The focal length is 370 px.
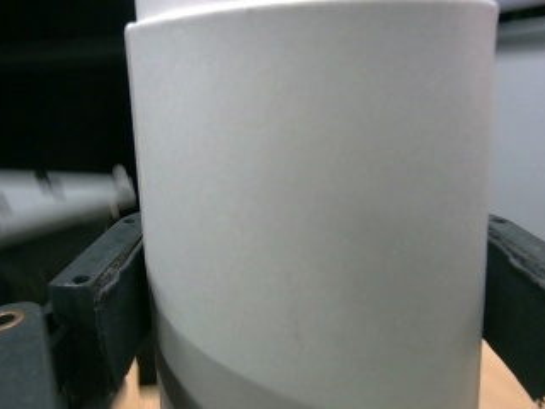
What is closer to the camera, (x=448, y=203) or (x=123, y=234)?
(x=448, y=203)

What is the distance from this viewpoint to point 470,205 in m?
0.064

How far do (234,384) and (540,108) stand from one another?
1587 mm

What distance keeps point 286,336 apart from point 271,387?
0.010 meters

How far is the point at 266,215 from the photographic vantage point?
0.184ft

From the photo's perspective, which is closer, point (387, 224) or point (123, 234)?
point (387, 224)

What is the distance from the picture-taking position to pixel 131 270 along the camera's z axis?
7.5cm

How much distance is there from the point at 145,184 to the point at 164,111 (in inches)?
0.64

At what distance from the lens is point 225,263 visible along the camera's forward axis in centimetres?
6.0

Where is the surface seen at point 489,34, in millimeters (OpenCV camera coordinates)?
(36, -28, 60)

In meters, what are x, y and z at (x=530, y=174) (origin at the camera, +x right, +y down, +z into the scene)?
(0.967, -0.112, 1.367)

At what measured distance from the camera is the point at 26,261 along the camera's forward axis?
13.8 centimetres

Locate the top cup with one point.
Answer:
[167, 7]

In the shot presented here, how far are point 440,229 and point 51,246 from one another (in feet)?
0.476

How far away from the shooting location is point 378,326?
60 millimetres

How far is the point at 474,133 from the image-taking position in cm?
6.1

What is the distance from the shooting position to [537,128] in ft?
4.291
